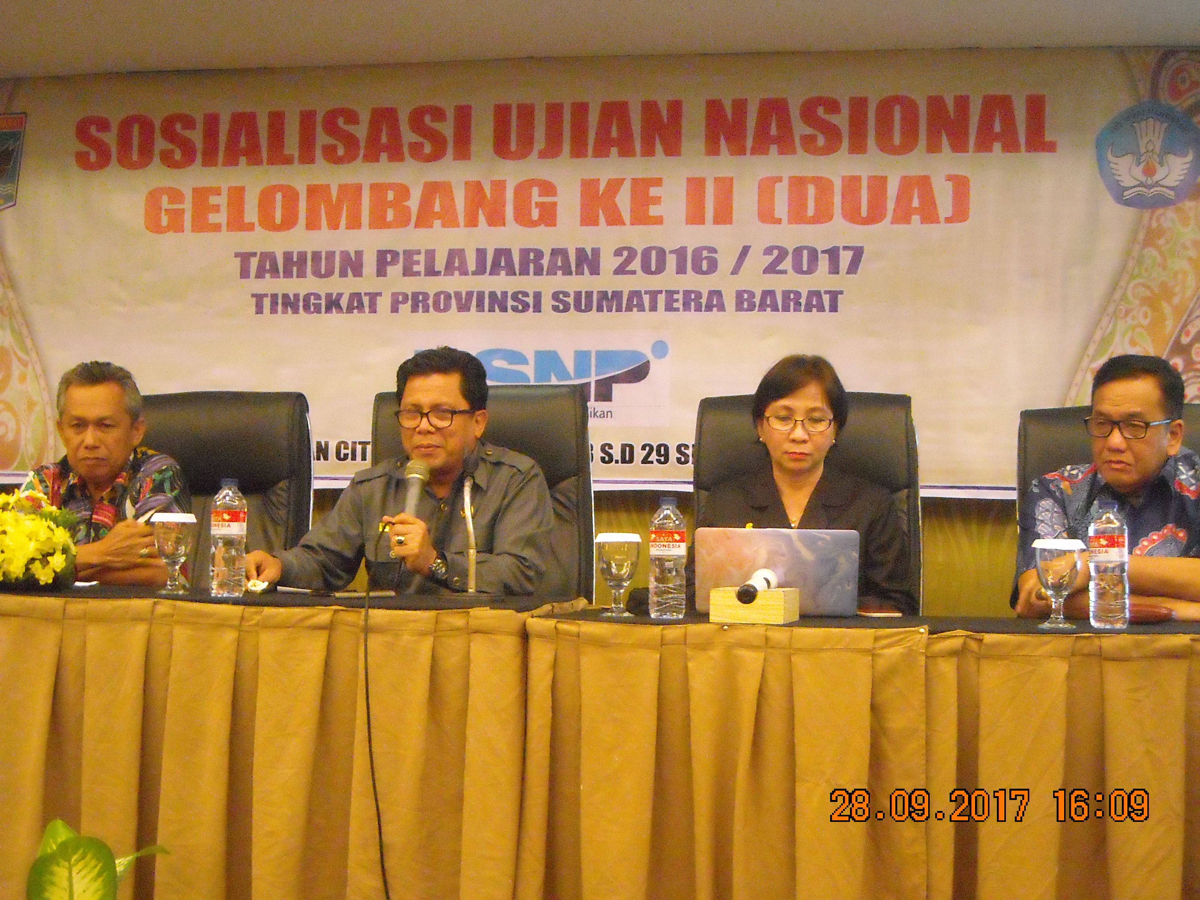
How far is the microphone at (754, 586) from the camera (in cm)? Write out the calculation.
Edges: (736, 598), (774, 573)
Actual size across the line of sight ≈ 8.3 cm
Size in pixels = √((774 − 736)² + (598 − 573)²) = 45 px
Focal length ≈ 2110 px
Depth = focal length × actual size ÷ size in pixels = 2110 × 8.3 ÷ 45 = 389.2 cm
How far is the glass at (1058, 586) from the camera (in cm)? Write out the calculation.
Edges: (1058, 538), (1058, 629)
Actual size across the line of sight ≈ 15.9 cm
Size in pixels = 629 − 538 = 91 px
Depth = focal length × actual size ÷ size in pixels = 2110 × 15.9 ÷ 91 = 368.7 cm
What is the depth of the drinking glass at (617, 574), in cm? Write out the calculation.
Edges: (616, 533), (616, 616)
Actual size across the line of sight ≈ 15.9 cm
Size in pixels = 616 − 533 = 83 px
Depth = focal length × actual size ÷ size in pixels = 2110 × 15.9 ÷ 83 = 404.2 cm
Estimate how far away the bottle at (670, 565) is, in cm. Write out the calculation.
Edges: (667, 496), (667, 618)
Actual size across the line of sight ≈ 22.6 cm
Size in pixels = 618 − 496 = 122 px
Depth = focal length × actual size ÷ size in pixels = 2110 × 22.6 ÷ 122 = 390.9 cm
